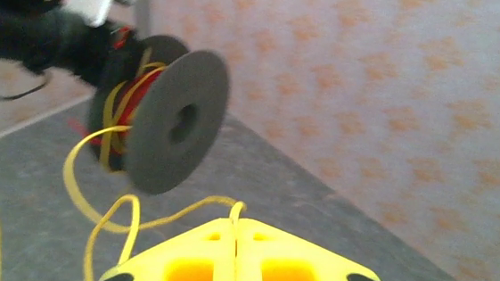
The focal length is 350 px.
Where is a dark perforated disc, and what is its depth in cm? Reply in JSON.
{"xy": [180, 113], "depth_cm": 44.8}
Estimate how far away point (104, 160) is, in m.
0.41
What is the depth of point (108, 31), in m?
0.33
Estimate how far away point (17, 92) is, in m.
0.76
